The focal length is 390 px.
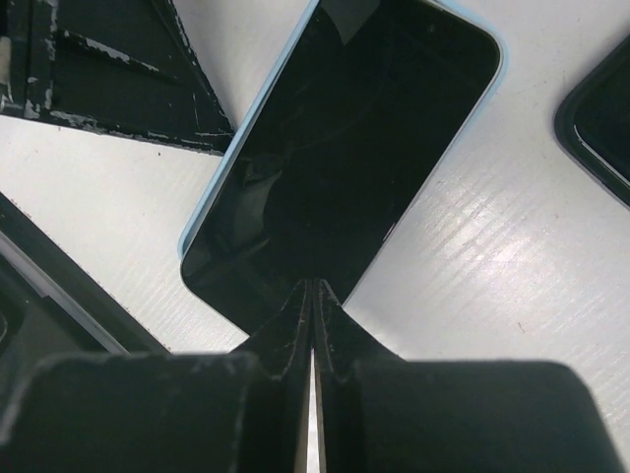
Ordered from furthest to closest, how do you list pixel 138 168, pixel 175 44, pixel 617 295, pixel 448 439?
pixel 138 168
pixel 617 295
pixel 175 44
pixel 448 439

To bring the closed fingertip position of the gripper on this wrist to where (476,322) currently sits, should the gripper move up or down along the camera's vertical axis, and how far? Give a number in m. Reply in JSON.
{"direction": "down", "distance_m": 0.021}

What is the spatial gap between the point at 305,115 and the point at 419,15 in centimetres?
5.4

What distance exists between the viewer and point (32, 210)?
0.672 ft

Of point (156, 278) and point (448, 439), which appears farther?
point (156, 278)

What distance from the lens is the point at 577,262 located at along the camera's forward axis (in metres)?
0.16

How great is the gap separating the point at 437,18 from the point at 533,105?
2.00 inches

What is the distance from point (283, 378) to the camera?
4.1 cm

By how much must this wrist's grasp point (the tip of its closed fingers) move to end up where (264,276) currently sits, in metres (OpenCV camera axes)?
(-0.020, 0.000, 0.018)

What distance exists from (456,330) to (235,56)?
155mm

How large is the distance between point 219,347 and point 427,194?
0.418ft

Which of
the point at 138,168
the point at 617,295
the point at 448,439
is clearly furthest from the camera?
the point at 138,168

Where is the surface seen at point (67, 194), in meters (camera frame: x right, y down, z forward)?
(-0.129, -0.022, 0.199)

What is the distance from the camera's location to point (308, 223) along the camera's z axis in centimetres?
15.9

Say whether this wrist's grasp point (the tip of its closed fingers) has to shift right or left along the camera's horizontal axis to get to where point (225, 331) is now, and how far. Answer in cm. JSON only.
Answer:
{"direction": "left", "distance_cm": 4.3}

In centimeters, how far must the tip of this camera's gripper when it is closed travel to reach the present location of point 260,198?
4.1

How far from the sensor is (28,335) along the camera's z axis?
22.0cm

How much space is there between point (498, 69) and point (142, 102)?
0.410 feet

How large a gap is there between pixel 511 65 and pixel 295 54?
0.08m

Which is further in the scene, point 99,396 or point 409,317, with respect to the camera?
point 409,317

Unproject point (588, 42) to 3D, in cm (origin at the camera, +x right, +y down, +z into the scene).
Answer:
(10.2, -7.2, 14.1)

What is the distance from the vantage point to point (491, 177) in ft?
0.51

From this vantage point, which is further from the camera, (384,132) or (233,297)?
(233,297)

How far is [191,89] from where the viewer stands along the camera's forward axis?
0.475 feet

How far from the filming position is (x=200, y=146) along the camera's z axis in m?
0.15

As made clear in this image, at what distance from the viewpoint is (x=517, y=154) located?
152mm

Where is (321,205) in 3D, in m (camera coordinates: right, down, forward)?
(0.003, -0.013, 0.157)
